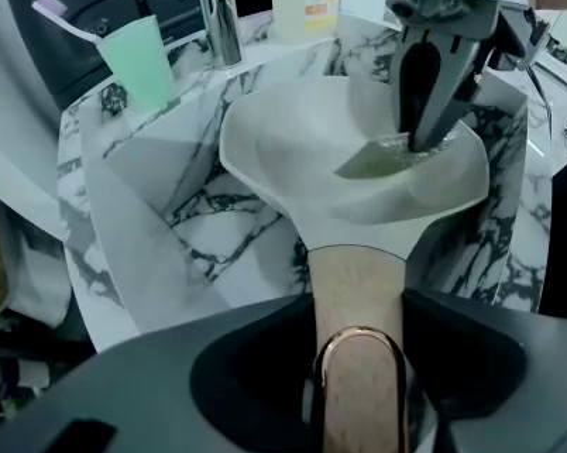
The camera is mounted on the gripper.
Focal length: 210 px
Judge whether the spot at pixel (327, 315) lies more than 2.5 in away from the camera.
Yes.
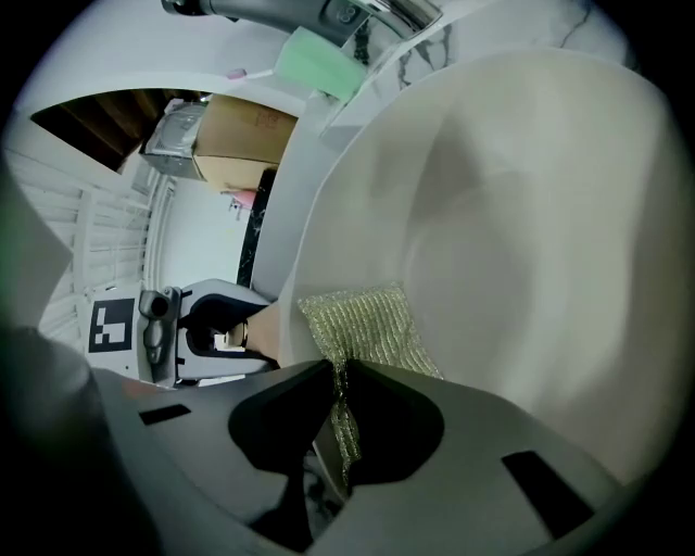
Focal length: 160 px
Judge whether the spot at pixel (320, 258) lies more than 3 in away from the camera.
Yes.
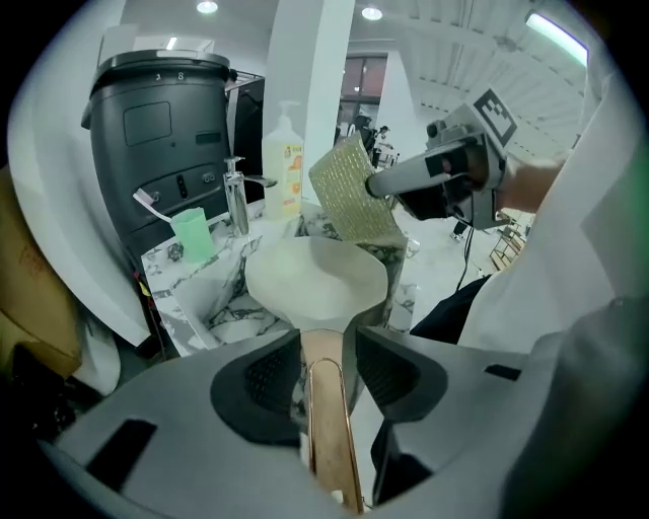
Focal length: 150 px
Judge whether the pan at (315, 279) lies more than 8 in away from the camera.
Yes.
